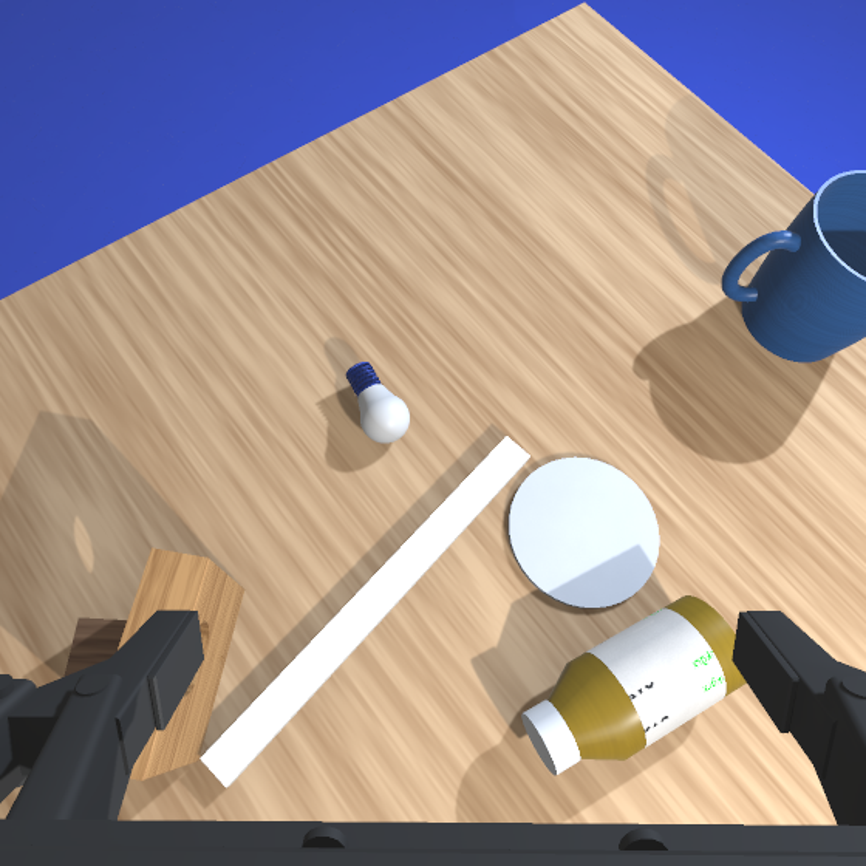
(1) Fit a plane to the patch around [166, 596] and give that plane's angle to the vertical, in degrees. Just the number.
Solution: 90
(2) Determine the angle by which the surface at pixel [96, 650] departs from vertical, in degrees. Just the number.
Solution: 90
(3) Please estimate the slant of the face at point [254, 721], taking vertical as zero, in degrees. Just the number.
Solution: 90
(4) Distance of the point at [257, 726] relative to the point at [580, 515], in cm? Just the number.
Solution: 20
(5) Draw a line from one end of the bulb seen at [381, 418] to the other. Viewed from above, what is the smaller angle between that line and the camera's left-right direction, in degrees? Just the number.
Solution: 61
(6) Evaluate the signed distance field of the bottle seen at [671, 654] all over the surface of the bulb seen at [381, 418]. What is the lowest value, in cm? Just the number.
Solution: 15
